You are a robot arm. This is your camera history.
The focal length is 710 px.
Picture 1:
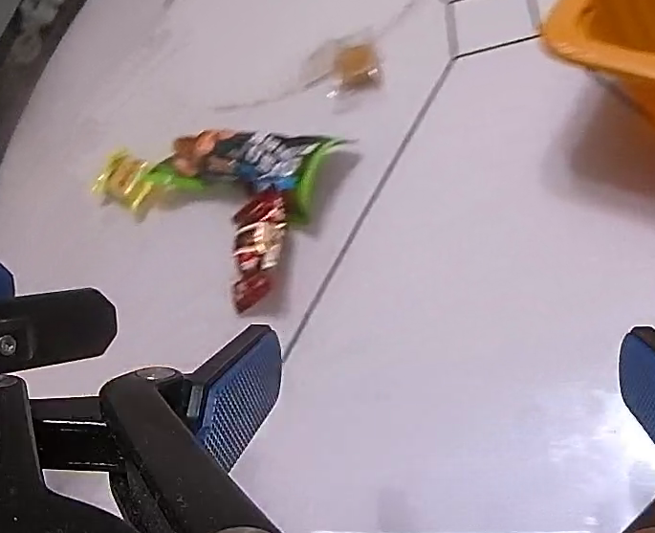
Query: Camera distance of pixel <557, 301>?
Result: The distance between the lens and pixel <557, 301> is 0.260 metres.
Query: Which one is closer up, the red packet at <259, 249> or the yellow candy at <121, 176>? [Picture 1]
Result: Looking at the red packet at <259, 249> and the yellow candy at <121, 176>, the camera sits closer to the red packet.
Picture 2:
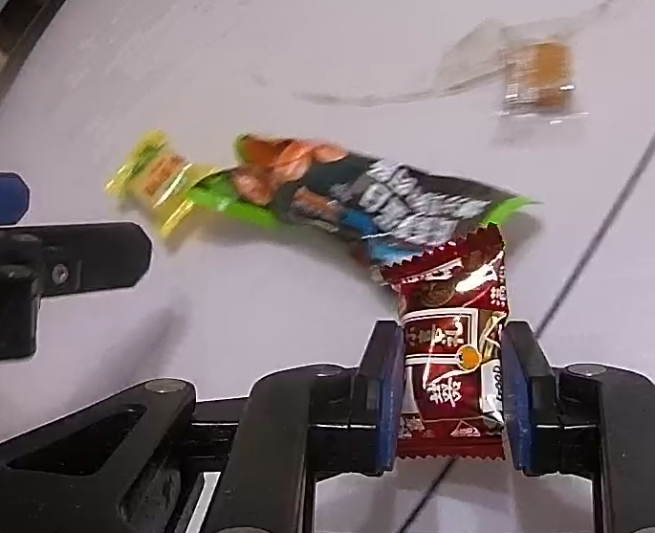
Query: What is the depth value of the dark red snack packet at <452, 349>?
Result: The camera sees the dark red snack packet at <452, 349> at a depth of 0.136 metres.
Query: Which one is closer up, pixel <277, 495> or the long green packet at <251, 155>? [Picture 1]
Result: Looking at pixel <277, 495> and the long green packet at <251, 155>, the camera sits closer to pixel <277, 495>.
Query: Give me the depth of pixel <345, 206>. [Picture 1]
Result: Pixel <345, 206> appears at a camera distance of 0.328 metres.
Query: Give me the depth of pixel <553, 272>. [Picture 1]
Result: The distance between the lens and pixel <553, 272> is 0.267 metres.
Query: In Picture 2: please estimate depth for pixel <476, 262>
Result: The camera sees pixel <476, 262> at a depth of 0.146 metres.
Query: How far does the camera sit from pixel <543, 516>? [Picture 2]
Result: The distance between the lens and pixel <543, 516> is 0.169 metres.
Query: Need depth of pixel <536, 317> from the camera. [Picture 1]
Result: The depth of pixel <536, 317> is 0.261 metres.
